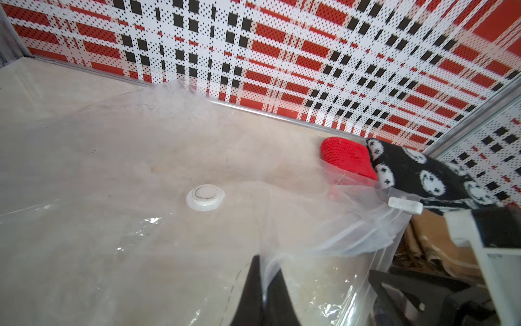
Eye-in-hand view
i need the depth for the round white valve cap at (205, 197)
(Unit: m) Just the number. 0.304
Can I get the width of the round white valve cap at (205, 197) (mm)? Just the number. 60
